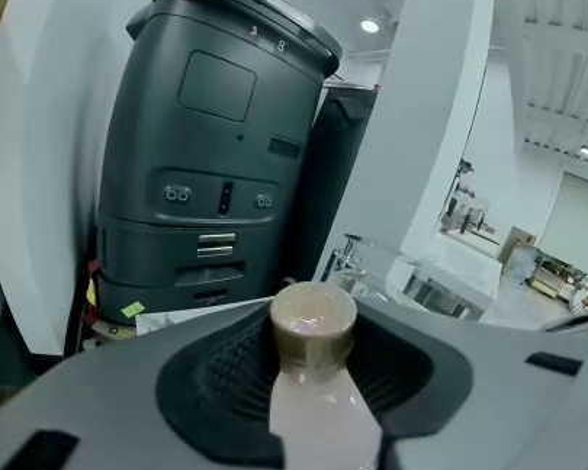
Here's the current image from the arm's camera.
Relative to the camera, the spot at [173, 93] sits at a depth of 35.4 centimeters.
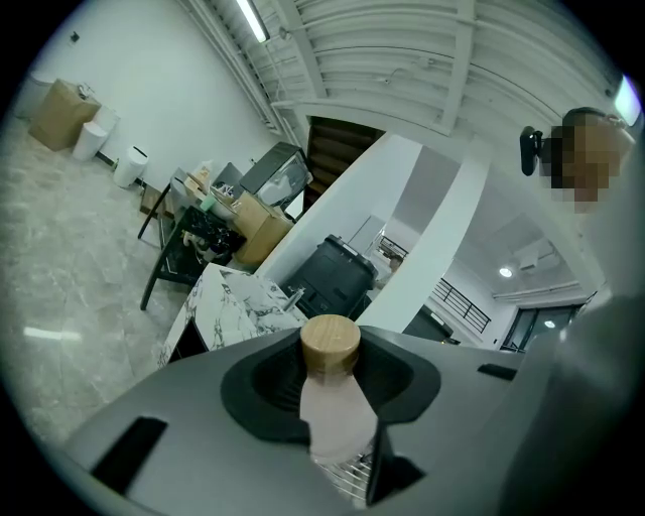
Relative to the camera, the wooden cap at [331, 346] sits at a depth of 7.9 centimeters.
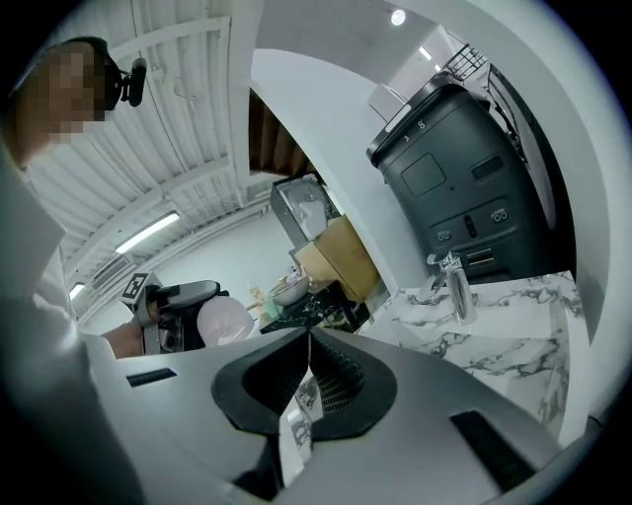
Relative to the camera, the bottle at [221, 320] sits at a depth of 16.7 centimeters.
